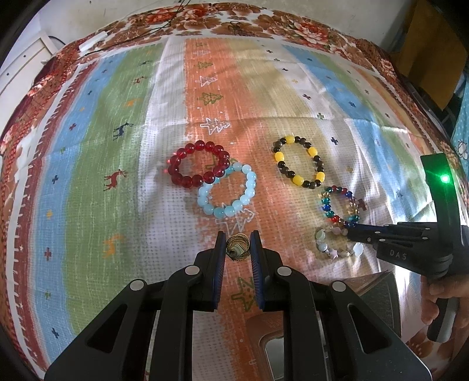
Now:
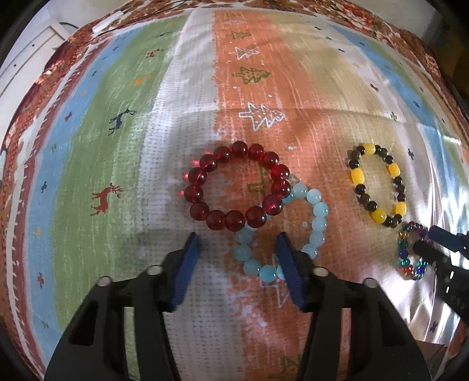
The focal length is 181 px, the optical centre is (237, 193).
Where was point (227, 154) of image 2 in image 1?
[193, 148]
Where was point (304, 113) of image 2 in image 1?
[243, 121]
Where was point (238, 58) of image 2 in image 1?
[202, 85]
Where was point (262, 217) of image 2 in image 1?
[212, 177]
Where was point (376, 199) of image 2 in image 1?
[296, 171]
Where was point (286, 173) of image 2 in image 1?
[227, 156]
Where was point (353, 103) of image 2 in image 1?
[282, 111]
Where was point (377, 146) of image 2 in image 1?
[296, 137]
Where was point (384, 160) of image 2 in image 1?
[304, 146]
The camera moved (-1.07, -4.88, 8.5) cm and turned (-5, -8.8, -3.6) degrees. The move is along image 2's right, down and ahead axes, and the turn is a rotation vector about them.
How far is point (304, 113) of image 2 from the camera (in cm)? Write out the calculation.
Match in image 1: (243, 121)
Lens distortion: too large to triangulate
Depth ≈ 15.4 cm
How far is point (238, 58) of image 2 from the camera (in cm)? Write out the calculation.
Match in image 1: (202, 85)
Lens distortion: too large to triangulate
Depth ≈ 18.6 cm
